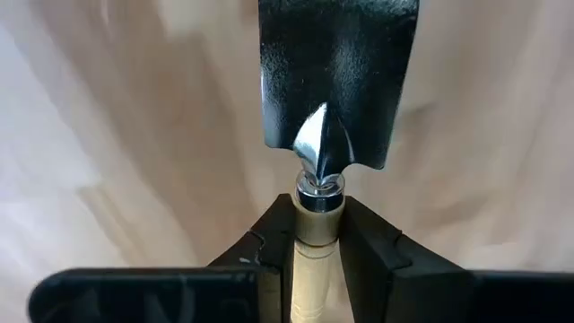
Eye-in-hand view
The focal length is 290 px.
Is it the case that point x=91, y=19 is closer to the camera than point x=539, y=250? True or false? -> true
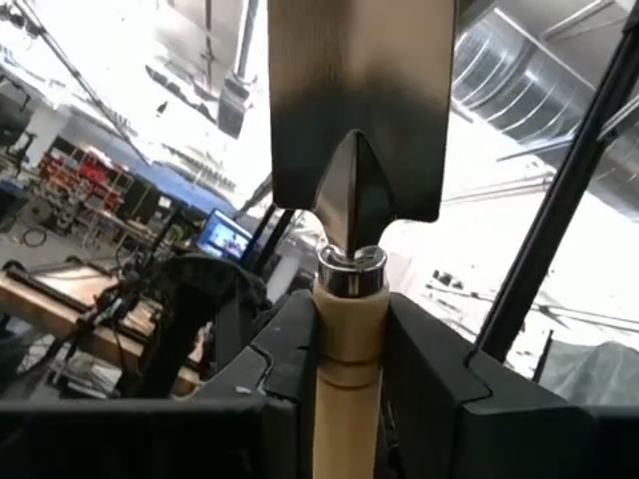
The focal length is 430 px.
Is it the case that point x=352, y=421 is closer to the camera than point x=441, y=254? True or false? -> true
